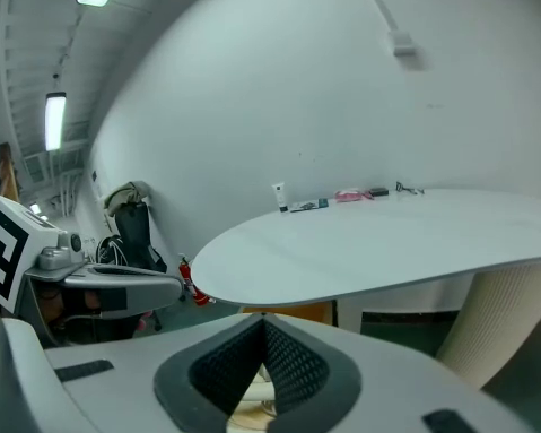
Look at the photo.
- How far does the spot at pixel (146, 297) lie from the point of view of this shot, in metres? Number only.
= 0.109
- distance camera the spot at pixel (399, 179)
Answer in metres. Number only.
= 0.575
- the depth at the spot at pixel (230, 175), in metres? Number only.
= 0.888
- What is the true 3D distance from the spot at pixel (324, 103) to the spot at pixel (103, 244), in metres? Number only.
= 1.770
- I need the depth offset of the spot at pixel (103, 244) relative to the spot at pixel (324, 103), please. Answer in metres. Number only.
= 0.440
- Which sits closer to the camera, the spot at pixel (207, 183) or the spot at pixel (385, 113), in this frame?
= spot at pixel (385, 113)
